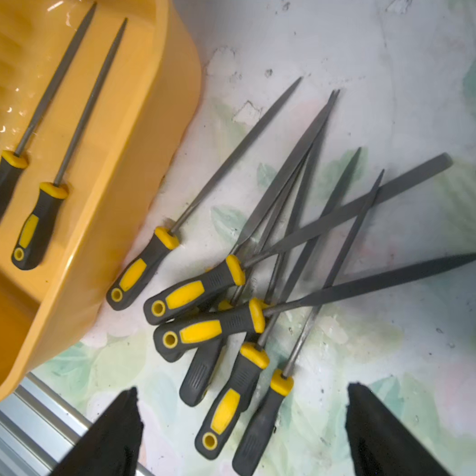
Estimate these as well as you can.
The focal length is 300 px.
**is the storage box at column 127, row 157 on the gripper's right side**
No

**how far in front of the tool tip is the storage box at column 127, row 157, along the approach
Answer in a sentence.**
Depth-wise, along the approach, the storage box at column 127, row 157 lies in front of the fingers by 7.3 centimeters.

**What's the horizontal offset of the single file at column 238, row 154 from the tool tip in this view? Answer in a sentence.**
The off-center distance of the single file at column 238, row 154 from the gripper centerline is 0.2 centimeters right.

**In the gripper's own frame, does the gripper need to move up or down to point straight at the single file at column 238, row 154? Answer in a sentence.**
In gripper coordinates, pointing straight at the single file at column 238, row 154 requires the gripper to move up.

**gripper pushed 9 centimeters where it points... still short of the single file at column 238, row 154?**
Yes

